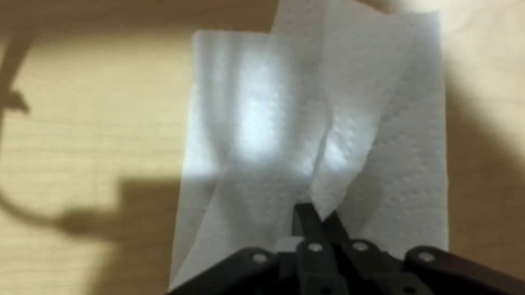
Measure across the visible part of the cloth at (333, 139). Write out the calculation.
True size ≈ 10.7 cm
Edge pixels: (185, 144), (445, 136)
Apparent size = √((445 - 185)² + (144 - 136)²) = 260 px
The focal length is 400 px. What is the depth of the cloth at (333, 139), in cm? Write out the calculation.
Distance from the camera = focal length · true size / apparent size = 400 · 10.7 / 260 = 16.5 cm
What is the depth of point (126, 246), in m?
0.185
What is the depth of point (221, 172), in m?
0.176
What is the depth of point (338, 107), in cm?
16.1
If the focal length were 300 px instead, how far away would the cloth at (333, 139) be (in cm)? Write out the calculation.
Distance from the camera = focal length · true size / apparent size = 300 · 10.7 / 260 = 12.3 cm
